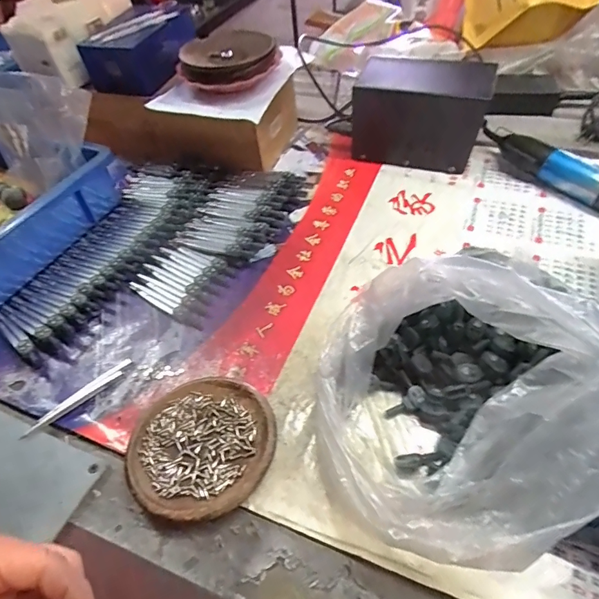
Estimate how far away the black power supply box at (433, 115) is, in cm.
55.6
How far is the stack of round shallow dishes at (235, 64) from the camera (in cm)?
55.4
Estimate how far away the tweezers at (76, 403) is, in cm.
38.5
